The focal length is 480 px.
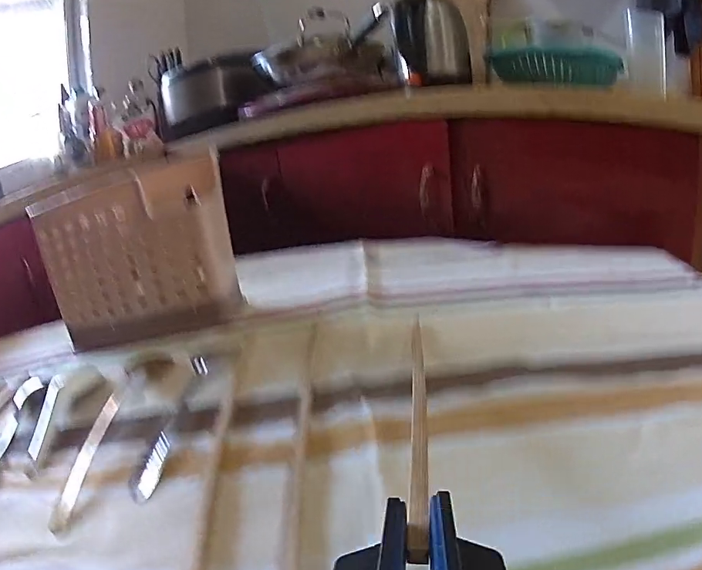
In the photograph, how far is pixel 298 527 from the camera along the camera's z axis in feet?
0.569

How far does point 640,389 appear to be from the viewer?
0.737 feet

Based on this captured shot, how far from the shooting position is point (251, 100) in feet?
3.955

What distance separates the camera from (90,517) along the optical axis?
0.634ft

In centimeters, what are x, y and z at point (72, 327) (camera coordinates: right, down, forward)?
(-27.5, 2.5, 40.8)

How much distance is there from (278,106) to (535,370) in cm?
91.7

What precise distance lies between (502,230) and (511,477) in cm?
58.5

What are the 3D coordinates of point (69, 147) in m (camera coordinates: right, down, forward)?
(-0.885, -0.481, 1.264)

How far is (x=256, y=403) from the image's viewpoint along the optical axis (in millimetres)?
270

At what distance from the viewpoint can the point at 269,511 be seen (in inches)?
7.30

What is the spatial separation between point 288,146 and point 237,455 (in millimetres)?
745

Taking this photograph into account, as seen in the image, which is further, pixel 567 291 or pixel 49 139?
pixel 49 139

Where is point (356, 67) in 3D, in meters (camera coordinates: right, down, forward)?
(-0.004, -0.531, 1.060)

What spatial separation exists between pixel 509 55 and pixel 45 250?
2.921 feet

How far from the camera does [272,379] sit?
0.294m

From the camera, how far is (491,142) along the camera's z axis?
0.674 meters

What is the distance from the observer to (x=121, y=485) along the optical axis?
0.704 feet

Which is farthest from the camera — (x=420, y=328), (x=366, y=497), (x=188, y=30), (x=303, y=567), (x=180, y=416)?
(x=188, y=30)

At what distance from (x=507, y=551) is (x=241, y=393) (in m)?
0.189

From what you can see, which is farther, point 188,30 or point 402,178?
point 188,30

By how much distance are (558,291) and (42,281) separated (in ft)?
3.061

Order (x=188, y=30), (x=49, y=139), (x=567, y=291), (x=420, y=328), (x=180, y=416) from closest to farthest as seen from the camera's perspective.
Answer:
(x=180, y=416)
(x=420, y=328)
(x=567, y=291)
(x=49, y=139)
(x=188, y=30)

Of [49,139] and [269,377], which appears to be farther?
[49,139]
